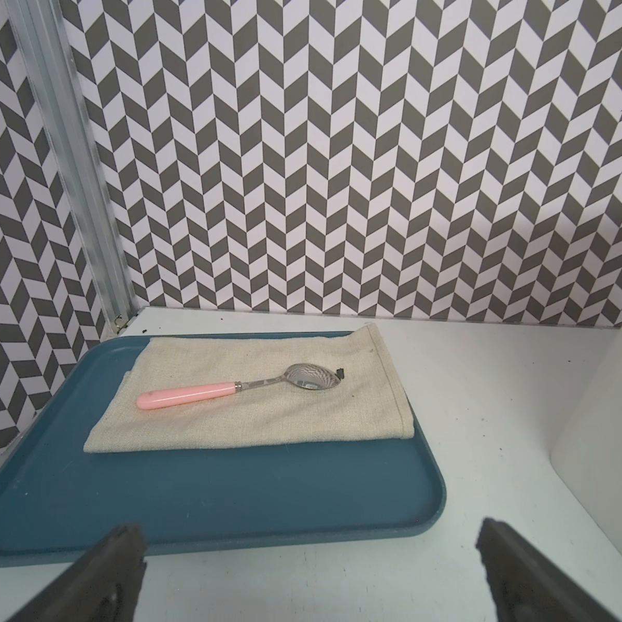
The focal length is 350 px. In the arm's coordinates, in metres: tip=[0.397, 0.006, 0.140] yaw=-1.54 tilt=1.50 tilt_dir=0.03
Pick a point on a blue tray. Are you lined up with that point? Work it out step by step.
Blue tray: pixel (205, 499)
Spot straight below the gripper: below the picture
Error right in the picture ~ -0.061 m
Error up in the picture ~ 0.097 m
Picture right, in the arm's axes = (cos(yaw), sin(yaw)) = (cos(-1.54), sin(-1.54)) = (0.031, -1.000)
Picture up, in the arm's axes = (-sin(yaw), cos(yaw)) = (1.000, 0.031)
Move = error right * picture right + error up * picture up = -0.061 * (0.031, -1.000) + 0.097 * (1.000, 0.031) = (0.095, 0.064) m
New position = tip + move = (0.397, 0.006) + (0.095, 0.064) = (0.492, 0.070) m
Distance to move = sqrt(0.095**2 + 0.064**2) = 0.115 m
Lined up (within 0.02 m)? 0.115 >= 0.02, so no
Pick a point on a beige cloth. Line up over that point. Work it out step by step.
Beige cloth: pixel (281, 413)
Spot straight below the gripper: below the picture
Error right in the picture ~ -0.009 m
Error up in the picture ~ 0.163 m
Picture right, in the arm's axes = (cos(yaw), sin(yaw)) = (cos(-1.54), sin(-1.54)) = (0.031, -1.000)
Picture up, in the arm's axes = (-sin(yaw), cos(yaw)) = (1.000, 0.031)
Move = error right * picture right + error up * picture up = -0.009 * (0.031, -1.000) + 0.163 * (1.000, 0.031) = (0.163, 0.014) m
New position = tip + move = (0.397, 0.006) + (0.163, 0.014) = (0.560, 0.020) m
Distance to move = sqrt(0.163**2 + 0.014**2) = 0.164 m
Lined up before the move (within 0.02 m)? 0.164 >= 0.02, so no
